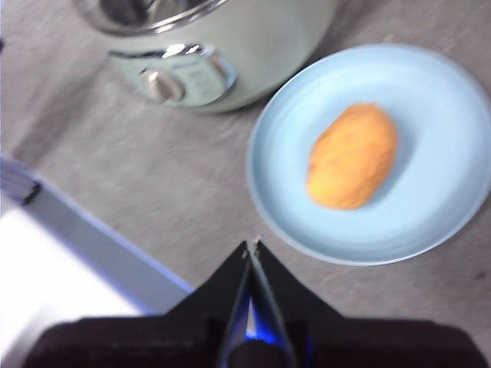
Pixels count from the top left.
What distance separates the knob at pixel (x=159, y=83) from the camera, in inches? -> 12.2
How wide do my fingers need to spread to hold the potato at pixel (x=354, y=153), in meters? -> 0.060
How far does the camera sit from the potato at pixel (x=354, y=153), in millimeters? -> 261
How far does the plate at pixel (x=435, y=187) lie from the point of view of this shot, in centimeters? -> 28.3
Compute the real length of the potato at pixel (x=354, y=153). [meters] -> 0.087
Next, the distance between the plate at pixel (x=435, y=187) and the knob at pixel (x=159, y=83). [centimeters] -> 25.1
